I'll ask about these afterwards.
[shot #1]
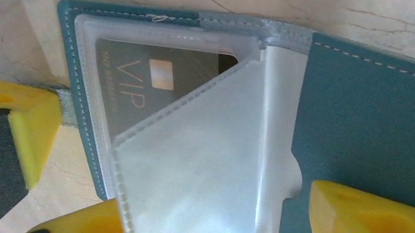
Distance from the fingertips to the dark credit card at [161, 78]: 5.1 centimeters.
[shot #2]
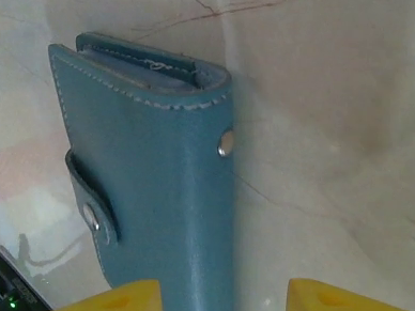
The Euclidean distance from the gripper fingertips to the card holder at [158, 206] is 3.1 centimeters.
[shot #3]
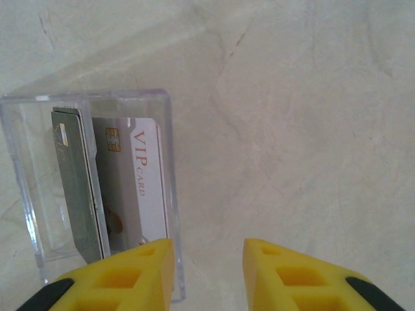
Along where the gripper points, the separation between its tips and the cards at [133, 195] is 3.3 centimeters.
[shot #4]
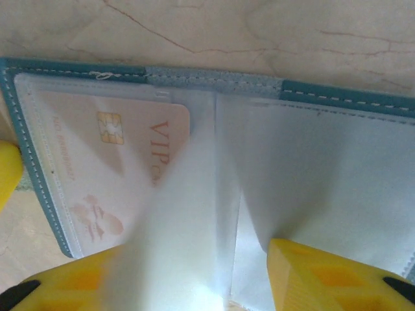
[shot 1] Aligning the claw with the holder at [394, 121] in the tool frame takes 4.0 centimeters to the right and 2.9 centimeters up.
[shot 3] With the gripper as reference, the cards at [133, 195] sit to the left.
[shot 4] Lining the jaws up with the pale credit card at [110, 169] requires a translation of 3.9 centimeters to the left and 2.3 centimeters up.
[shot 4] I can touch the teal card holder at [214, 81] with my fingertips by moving 0.1 centimeters to the right, 5.8 centimeters up and 1.4 centimeters forward.
